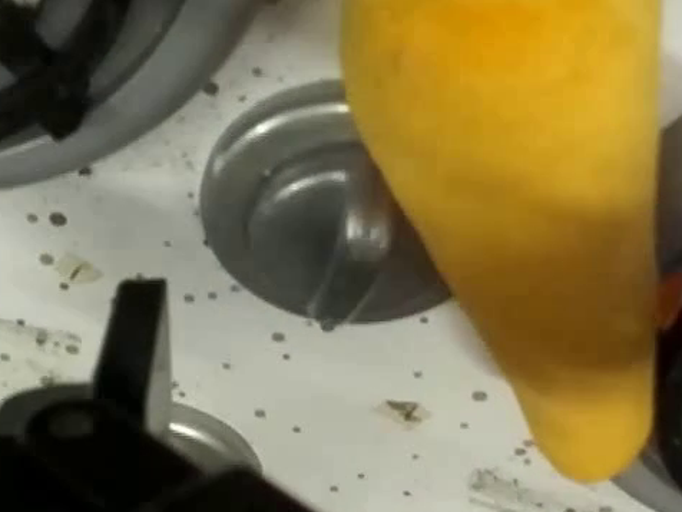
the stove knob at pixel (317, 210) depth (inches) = 7.0
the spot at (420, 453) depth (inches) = 9.3
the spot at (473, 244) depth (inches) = 5.7
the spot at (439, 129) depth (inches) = 5.2
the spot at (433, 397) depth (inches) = 8.8
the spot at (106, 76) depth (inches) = 6.3
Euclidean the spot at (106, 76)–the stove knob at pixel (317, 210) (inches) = 1.7
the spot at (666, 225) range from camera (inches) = 6.7
